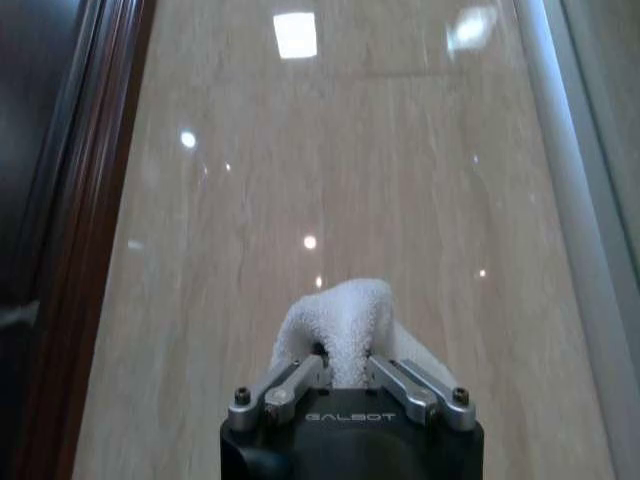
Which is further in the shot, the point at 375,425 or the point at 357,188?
the point at 357,188

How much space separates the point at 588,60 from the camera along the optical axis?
0.359 m

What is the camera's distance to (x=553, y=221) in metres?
0.349

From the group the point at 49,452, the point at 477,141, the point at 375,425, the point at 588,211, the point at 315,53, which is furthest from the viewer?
the point at 315,53

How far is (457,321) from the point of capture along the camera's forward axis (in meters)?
0.329

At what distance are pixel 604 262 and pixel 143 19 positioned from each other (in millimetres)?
595

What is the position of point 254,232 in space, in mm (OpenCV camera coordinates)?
(-80, -12, 372)

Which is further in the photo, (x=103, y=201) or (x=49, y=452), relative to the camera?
(x=103, y=201)

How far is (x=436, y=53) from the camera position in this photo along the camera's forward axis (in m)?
0.422

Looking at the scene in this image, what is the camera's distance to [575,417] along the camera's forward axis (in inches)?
11.71

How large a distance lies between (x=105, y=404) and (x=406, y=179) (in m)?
0.373

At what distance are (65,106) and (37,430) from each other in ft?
1.420

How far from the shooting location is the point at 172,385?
330 millimetres

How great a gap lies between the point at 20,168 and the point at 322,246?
52.6 centimetres

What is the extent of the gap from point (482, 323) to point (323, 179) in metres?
0.209

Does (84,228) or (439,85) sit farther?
(439,85)

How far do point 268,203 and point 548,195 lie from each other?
0.319 metres

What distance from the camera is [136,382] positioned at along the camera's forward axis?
1.092 ft

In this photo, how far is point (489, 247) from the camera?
0.347 meters

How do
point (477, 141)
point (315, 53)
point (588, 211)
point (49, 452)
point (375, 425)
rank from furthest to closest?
1. point (315, 53)
2. point (477, 141)
3. point (588, 211)
4. point (49, 452)
5. point (375, 425)

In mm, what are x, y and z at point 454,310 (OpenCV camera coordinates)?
(136, 50, 332)

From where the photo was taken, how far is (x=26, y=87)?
56.2 centimetres

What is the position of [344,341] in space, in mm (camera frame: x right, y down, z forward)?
(12, 40, 178)
